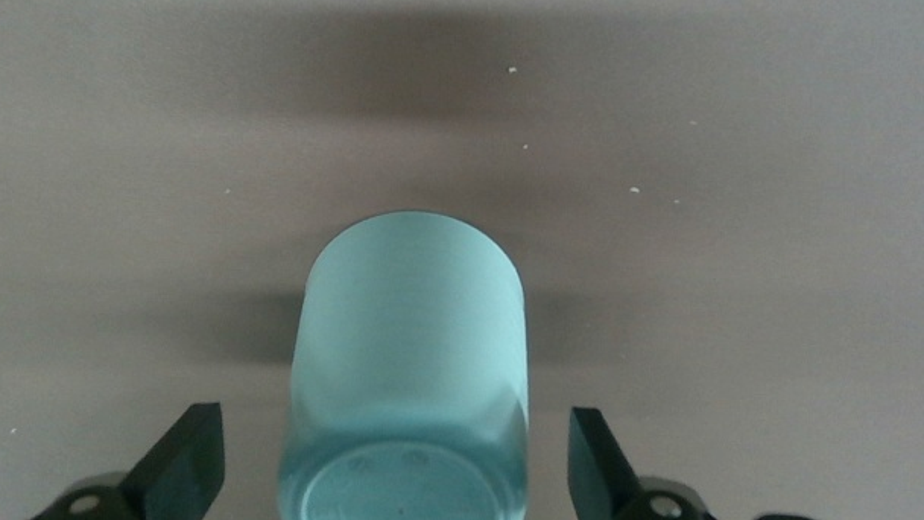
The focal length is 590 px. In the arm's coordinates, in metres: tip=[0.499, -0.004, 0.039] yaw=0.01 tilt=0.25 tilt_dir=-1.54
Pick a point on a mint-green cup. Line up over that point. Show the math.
Mint-green cup: pixel (406, 417)
Where the gripper would land: (402, 421)
Gap right in the image ~ 0.003 m
Gap up in the image ~ 0.030 m
Image right, in the arm's axes = (cos(yaw), sin(yaw)) = (cos(0.01), sin(0.01)) = (1.000, 0.010)
Image up, in the arm's axes = (-sin(yaw), cos(yaw)) = (-0.010, 1.000)
Move = gap right * image right + gap up * image up = 0.003 * (1.000, 0.010) + 0.030 * (-0.010, 1.000) = (0.003, 0.030) m
Target = tip + move = (0.499, -0.004) + (0.003, 0.030) = (0.502, 0.026) m
Distance to move = sqrt(0.003**2 + 0.030**2) = 0.030 m
Already lined up (within 0.02 m)? 0.030 >= 0.02, so no
